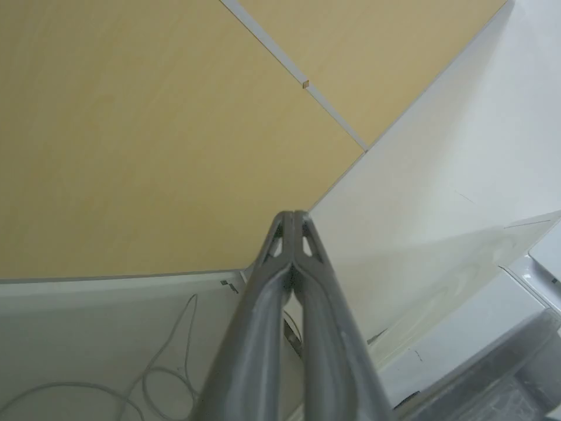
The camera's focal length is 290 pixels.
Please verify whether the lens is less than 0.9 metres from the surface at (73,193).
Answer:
yes
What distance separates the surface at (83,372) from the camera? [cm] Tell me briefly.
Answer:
The camera is separated from the surface at (83,372) by 64.0 centimetres.
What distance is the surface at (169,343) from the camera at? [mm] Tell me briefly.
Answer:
The camera is separated from the surface at (169,343) by 829 millimetres.
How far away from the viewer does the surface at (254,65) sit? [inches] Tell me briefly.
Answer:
Looking through the camera, the surface at (254,65) is about 21.6 inches away.
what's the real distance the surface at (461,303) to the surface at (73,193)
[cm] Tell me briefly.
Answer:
Going straight from the surface at (461,303) to the surface at (73,193) covers 71.4 centimetres.
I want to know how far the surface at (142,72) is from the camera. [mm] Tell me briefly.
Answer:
Measured from the camera, the surface at (142,72) is 459 millimetres away.
